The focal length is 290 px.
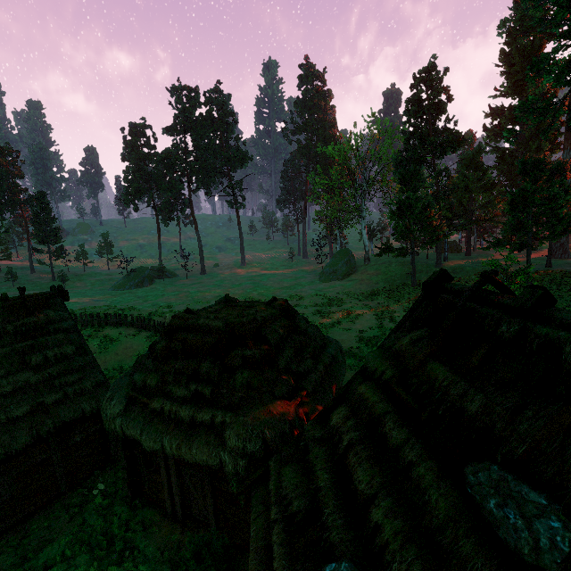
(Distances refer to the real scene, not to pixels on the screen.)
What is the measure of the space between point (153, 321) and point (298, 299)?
698 inches

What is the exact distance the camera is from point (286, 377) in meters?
8.57

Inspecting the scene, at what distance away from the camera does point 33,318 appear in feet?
42.3

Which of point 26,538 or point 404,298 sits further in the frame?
point 404,298

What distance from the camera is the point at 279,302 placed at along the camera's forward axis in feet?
36.0

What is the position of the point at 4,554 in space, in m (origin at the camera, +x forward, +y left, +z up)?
(9.49, 9.36, -8.94)

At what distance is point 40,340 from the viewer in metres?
12.5

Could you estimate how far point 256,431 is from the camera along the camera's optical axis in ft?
22.9

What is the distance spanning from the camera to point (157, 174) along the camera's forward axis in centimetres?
5631

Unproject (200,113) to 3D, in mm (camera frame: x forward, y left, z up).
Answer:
(57188, 17067, 34402)

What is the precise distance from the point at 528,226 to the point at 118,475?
3306 centimetres

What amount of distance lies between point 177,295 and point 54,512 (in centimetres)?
3273

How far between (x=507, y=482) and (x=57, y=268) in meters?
82.9

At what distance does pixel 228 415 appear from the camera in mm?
7363

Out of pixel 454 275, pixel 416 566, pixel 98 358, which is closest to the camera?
pixel 416 566

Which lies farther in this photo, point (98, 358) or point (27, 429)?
point (98, 358)

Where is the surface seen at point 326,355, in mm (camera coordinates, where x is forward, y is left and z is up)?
(10695, -1521, -2624)

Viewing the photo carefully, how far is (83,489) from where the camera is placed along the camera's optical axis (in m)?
11.8

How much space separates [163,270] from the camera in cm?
5403

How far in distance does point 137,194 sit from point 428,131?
4984 cm

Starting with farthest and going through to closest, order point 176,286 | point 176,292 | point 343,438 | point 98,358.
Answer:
point 176,286, point 176,292, point 98,358, point 343,438

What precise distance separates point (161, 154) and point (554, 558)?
201ft

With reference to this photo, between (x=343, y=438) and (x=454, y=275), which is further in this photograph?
(x=454, y=275)
